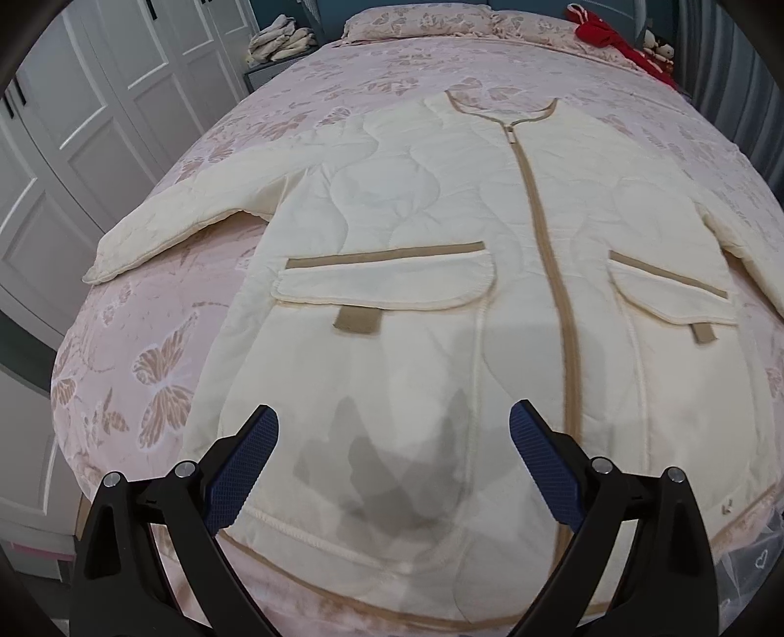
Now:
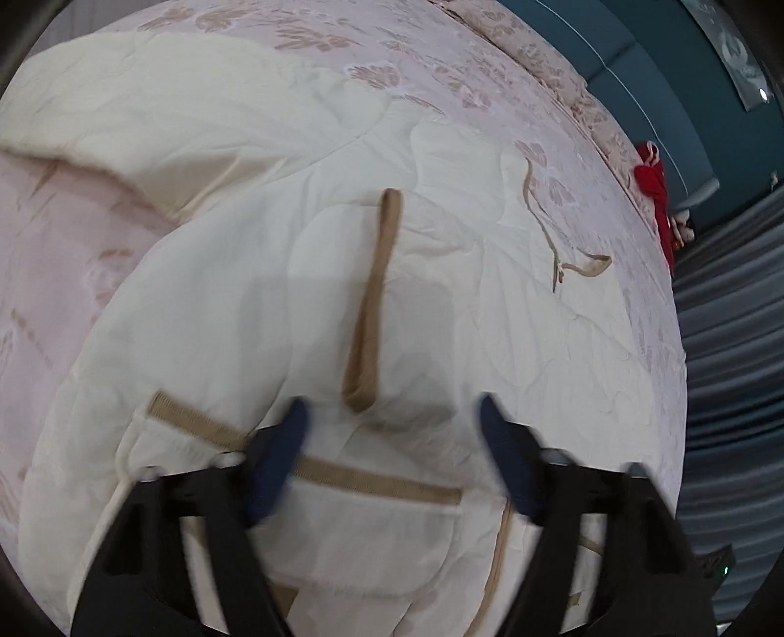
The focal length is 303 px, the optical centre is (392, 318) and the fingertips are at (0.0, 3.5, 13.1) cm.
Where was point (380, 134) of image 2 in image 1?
[346, 137]
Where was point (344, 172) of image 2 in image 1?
[336, 159]
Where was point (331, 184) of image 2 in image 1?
[333, 165]
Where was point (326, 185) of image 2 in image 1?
[331, 167]
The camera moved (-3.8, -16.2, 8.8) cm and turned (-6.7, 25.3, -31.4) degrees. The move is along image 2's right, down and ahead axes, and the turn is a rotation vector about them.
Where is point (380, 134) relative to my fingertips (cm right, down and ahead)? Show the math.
In image 1: (346, 137)
Lens distortion: too large to triangulate
Estimated depth ≈ 18.0 cm
Right of the camera ≈ -0.8 cm
Down from the camera ≈ -12.6 cm
From the fingertips = (right, down, depth) - fingertips = (-0.8, -12.6, 18.0) - (0.0, 3.5, 13.1) = (-0.8, -16.1, 4.9) cm
Between the fingers? no
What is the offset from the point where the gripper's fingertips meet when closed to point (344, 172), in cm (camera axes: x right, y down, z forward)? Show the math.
In image 1: (336, 159)
Lens distortion: too large to triangulate
Estimated depth ≈ 15.4 cm
Right of the camera ≈ -2.7 cm
Down from the camera ≈ -8.2 cm
From the fingertips = (right, down, depth) - fingertips = (-2.7, -8.2, 15.4) - (0.0, 3.5, 13.1) = (-2.7, -11.7, 2.3) cm
Between the fingers? no
